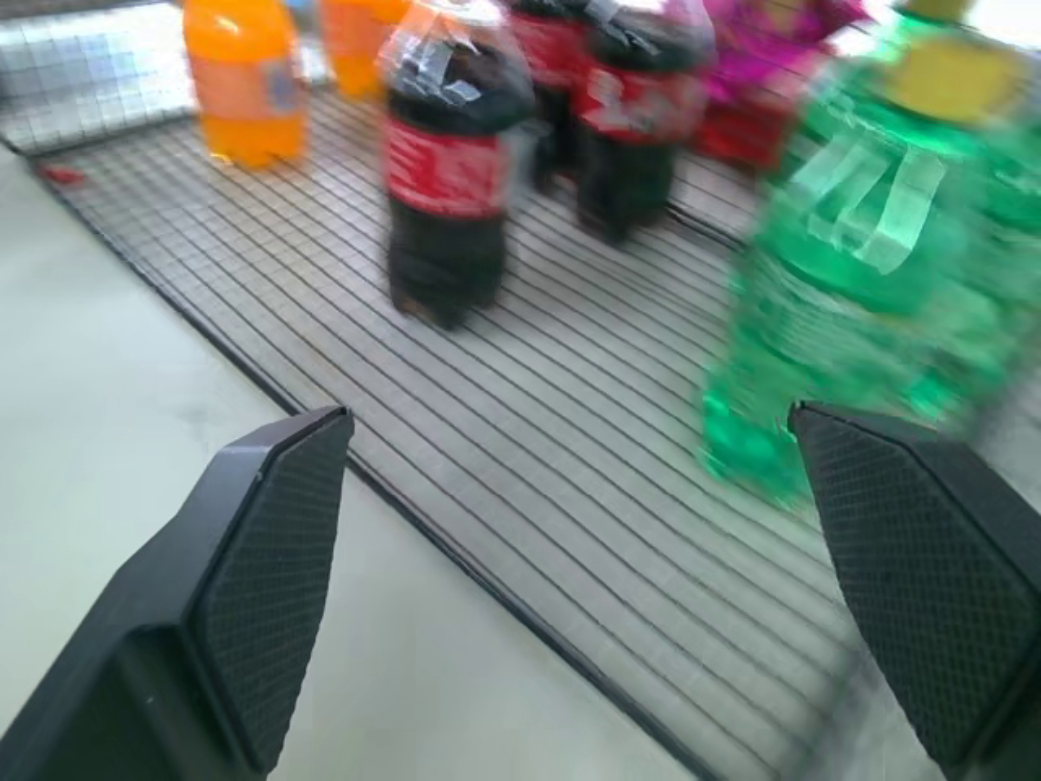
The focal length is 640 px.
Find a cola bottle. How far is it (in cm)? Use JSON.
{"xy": [461, 101], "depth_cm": 24.6}
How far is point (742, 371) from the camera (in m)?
0.23
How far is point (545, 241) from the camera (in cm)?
38.0
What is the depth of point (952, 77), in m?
0.16
